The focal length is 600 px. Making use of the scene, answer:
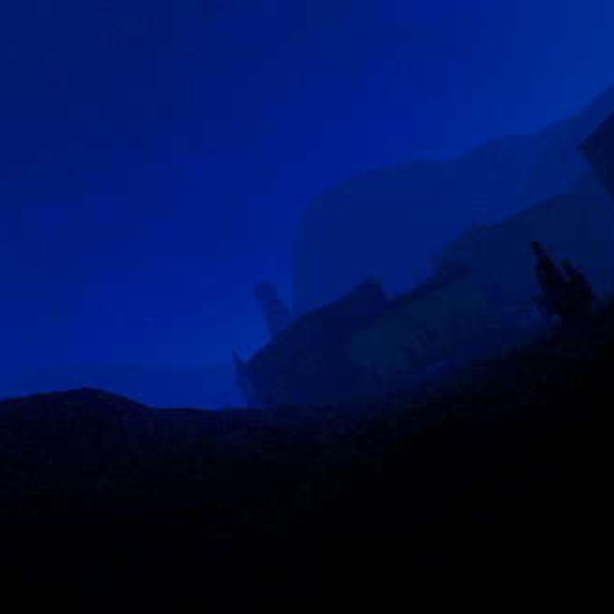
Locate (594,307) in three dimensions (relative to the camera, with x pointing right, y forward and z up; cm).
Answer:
(1725, 4042, -20)

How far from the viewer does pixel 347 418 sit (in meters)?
42.4

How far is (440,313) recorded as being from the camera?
58544 mm

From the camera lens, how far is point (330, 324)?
6663 cm

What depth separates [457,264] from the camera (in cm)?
6316

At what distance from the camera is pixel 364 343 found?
2441 inches

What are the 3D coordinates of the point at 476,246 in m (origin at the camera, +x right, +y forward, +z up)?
(19.51, 76.04, 6.99)

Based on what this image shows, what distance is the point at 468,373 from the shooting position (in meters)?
37.4

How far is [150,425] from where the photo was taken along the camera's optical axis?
36747 mm

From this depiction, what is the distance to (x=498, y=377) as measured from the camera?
1032 inches

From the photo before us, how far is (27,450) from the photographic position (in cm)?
2463
